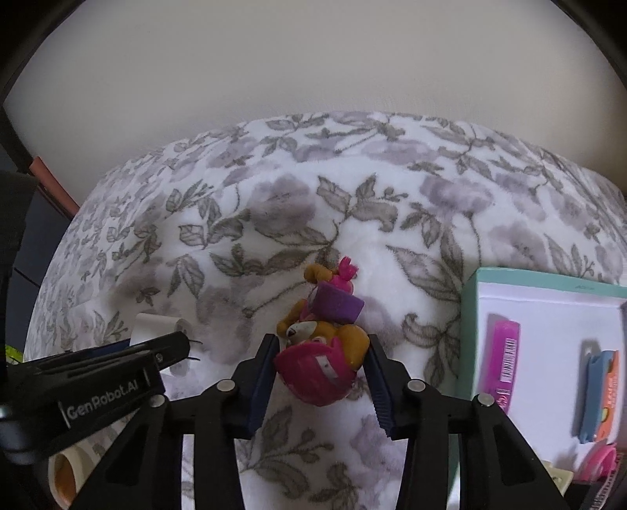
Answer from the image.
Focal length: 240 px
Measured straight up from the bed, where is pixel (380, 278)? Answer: 0.0 centimetres
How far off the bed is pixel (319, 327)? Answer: 3.8 centimetres
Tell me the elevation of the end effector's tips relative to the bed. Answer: 1.5 centimetres
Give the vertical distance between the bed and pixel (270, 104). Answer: 1.7 centimetres
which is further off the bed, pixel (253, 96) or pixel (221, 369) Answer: pixel (253, 96)
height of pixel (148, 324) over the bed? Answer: 3.1 centimetres
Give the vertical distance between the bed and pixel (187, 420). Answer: 7.9 centimetres
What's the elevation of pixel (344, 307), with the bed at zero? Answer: 3.0 centimetres
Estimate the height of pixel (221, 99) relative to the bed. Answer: 4.6 centimetres
